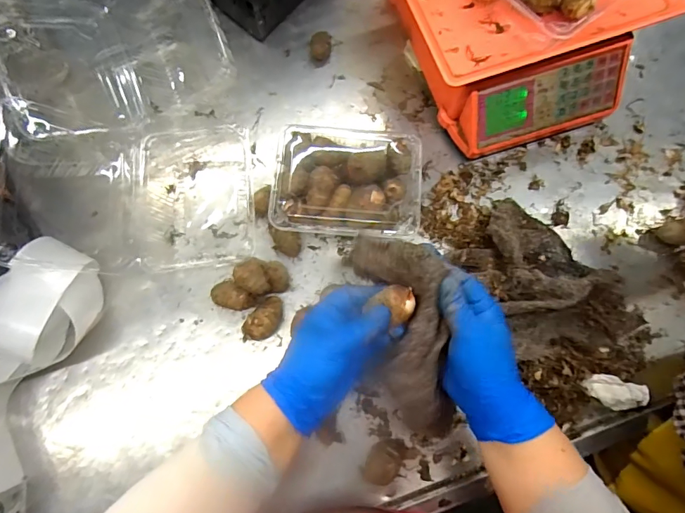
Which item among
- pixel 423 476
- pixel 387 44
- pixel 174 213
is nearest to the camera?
pixel 423 476

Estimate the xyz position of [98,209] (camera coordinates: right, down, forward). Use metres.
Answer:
(-0.309, -0.060, 0.546)

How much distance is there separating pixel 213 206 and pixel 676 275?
596mm

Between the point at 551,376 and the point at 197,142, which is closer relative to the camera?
the point at 551,376

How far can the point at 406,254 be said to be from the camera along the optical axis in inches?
15.03

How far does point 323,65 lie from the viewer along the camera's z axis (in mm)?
610

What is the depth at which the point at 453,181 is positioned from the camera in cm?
56.1

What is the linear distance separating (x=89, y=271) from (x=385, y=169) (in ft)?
1.169

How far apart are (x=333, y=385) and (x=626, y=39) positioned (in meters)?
0.525

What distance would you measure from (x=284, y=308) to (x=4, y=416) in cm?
33.5

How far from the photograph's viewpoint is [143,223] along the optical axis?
1.755ft

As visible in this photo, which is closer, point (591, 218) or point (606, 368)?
point (606, 368)

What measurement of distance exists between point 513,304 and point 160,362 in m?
0.419

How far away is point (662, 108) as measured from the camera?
603 millimetres

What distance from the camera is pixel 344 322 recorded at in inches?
14.87

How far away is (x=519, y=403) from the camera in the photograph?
347mm

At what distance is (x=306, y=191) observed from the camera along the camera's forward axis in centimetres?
50.6

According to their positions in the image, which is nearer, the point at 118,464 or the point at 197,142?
the point at 118,464

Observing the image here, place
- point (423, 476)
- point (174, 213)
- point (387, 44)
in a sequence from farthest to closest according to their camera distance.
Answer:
point (387, 44)
point (174, 213)
point (423, 476)

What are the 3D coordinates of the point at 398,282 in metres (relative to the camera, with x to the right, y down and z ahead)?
(0.049, 0.023, 0.380)

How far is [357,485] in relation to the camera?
483 millimetres

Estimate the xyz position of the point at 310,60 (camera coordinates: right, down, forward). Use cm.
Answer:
(-4.5, -27.8, 61.2)

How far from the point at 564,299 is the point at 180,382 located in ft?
1.497
